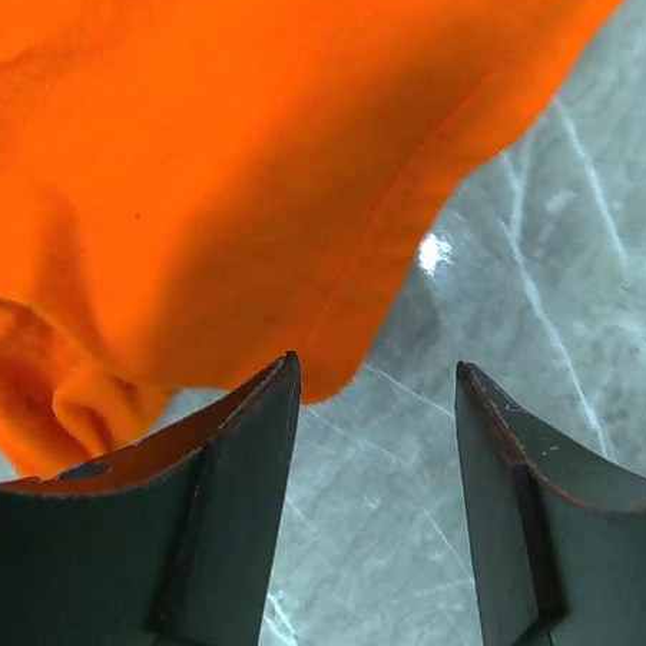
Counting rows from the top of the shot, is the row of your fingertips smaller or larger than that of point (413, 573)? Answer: smaller
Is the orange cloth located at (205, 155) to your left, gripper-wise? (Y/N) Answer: Y
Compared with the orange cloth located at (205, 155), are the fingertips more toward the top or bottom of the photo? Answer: bottom
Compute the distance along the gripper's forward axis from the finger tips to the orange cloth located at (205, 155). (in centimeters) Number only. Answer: 3.5
